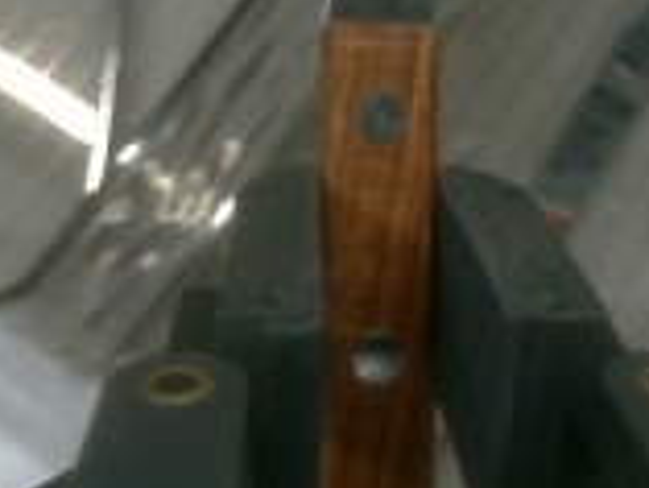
Q: Which is the more faraway one, the spot at (382, 345) or the spot at (72, 419)? Return JSON.
A: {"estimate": "spot at (72, 419)"}
Q: i need the depth for the spot at (14, 31)
[millimetres] Return JSON.
A: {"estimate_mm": 266}
Q: What's the camera's distance to the spot at (597, 390) (millimetres)? Return JSON.
A: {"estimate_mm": 71}
